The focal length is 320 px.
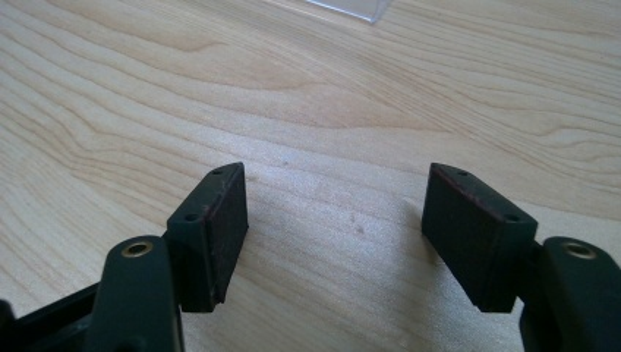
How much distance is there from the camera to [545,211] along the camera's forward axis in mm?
111

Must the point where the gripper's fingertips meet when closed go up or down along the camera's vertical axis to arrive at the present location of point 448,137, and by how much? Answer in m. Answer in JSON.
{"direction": "up", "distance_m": 0.022}

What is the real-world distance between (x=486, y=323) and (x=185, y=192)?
0.106 m

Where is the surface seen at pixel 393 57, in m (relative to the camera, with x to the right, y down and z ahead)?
(0.039, -0.054, 0.147)

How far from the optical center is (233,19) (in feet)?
0.523

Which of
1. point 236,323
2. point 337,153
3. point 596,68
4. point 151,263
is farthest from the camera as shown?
point 596,68

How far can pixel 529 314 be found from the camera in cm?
6.4

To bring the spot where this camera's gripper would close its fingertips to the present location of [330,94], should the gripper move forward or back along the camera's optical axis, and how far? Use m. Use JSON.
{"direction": "forward", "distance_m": 0.024}

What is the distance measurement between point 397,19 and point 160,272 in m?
0.158

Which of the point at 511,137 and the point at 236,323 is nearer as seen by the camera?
the point at 236,323

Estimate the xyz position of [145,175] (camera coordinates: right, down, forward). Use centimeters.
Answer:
(-6.1, 0.0, 11.7)

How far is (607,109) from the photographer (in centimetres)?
13.3

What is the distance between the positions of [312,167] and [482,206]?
0.062 m

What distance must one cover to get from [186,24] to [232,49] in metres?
0.031

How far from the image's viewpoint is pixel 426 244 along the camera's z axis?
10.5cm

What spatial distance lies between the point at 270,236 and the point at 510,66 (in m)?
0.132

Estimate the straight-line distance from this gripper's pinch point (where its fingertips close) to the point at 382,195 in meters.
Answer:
0.017

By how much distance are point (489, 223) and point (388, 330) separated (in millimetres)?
45

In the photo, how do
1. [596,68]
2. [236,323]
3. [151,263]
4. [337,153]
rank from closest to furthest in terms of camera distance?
[151,263]
[236,323]
[337,153]
[596,68]

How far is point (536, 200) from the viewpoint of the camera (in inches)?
4.46

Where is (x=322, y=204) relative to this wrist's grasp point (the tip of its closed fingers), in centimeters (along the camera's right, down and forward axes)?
(-0.4, 0.4, 0.0)

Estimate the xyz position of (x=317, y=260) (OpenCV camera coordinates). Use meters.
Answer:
(0.002, 0.027, 0.102)

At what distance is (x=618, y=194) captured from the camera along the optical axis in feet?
0.376

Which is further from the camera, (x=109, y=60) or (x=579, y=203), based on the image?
(x=109, y=60)

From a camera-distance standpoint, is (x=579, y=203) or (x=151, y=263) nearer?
(x=151, y=263)

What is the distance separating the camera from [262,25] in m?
0.157

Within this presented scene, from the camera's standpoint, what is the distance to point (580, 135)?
0.127 m
